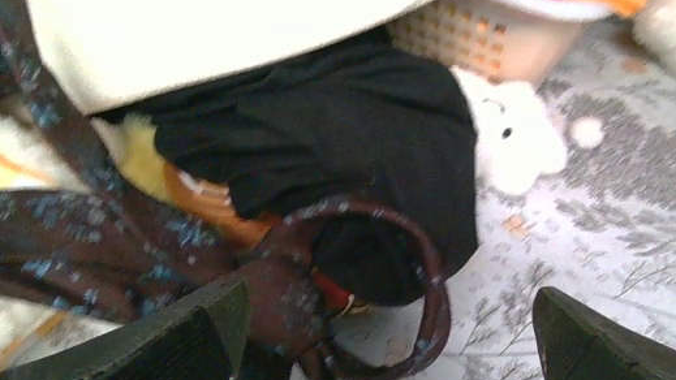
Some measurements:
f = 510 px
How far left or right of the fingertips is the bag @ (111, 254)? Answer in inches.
4.2 inches left.
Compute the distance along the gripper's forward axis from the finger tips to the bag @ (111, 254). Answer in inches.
1.2 inches.
